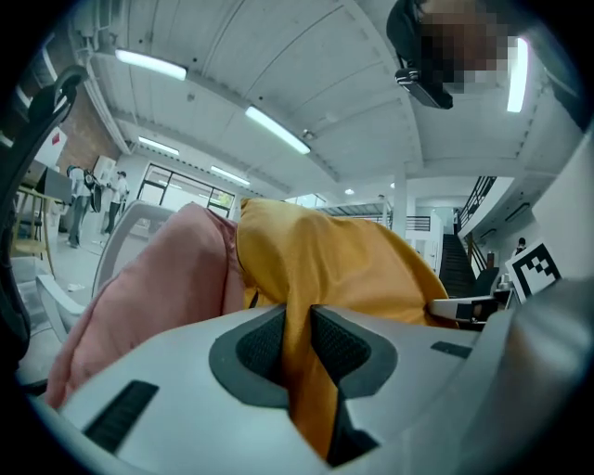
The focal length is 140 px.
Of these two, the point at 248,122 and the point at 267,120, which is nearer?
the point at 267,120

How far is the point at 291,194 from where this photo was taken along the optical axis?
175.73 inches

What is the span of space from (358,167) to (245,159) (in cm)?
276.3

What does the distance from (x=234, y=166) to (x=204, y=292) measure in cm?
397.6

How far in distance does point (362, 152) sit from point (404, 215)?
1.388m

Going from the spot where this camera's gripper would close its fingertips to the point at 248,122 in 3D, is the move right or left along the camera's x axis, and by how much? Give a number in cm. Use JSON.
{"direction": "left", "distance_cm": 91.4}

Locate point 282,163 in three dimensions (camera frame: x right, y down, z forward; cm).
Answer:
(-39.9, -179.6, 322.6)

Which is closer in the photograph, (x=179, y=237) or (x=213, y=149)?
(x=179, y=237)

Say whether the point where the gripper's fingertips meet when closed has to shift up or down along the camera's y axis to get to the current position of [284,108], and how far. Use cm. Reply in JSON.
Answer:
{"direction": "up", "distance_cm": 199.6}

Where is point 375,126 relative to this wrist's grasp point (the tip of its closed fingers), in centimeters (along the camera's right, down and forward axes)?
(114.6, -170.6, 152.2)

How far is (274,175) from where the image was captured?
12.756 ft

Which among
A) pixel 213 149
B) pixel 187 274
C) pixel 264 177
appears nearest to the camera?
pixel 187 274

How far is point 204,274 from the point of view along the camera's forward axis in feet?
0.596

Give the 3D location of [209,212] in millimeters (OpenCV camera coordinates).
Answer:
(-188, -49, 263)

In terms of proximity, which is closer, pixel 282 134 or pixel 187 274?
pixel 187 274

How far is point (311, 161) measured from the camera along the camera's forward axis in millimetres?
2682

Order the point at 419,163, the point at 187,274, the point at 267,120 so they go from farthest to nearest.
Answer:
the point at 419,163, the point at 267,120, the point at 187,274

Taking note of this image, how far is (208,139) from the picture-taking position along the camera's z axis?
2494 millimetres

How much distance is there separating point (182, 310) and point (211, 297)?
5.0 centimetres

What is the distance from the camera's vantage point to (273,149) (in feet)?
8.969

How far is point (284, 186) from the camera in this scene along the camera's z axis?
174.38 inches

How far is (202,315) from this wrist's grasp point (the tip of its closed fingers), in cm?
16.1

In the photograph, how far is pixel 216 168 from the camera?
125.61 inches

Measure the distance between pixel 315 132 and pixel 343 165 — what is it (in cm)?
105.6

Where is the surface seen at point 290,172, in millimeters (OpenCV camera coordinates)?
(-233, -1721, 3554)

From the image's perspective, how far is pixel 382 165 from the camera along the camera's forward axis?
244.1cm

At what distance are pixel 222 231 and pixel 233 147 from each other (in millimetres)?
3542
